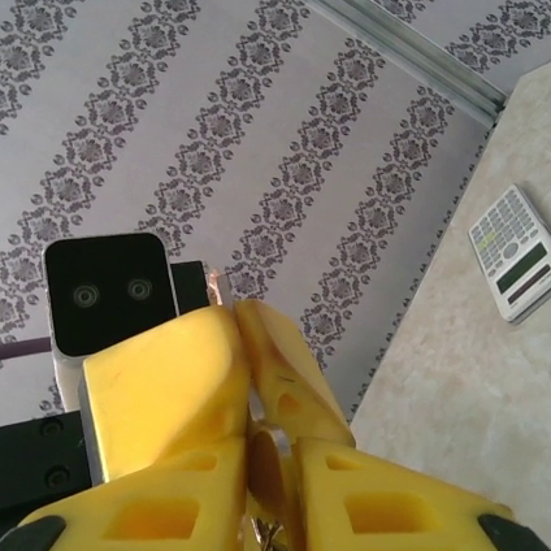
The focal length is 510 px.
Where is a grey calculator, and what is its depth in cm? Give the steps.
Location: (519, 254)
Edges: (482, 274), (548, 230)
Apparent size = sqrt((548 - 482)^2 + (274 - 230)^2) = 79 px
Actual size ≈ 8.1 cm
Distance = focal length * actual size / apparent size = 510 * 8.1 / 79 = 52.3 cm
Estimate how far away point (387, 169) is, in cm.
77.8
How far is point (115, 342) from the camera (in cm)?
17.1
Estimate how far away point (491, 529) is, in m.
0.061
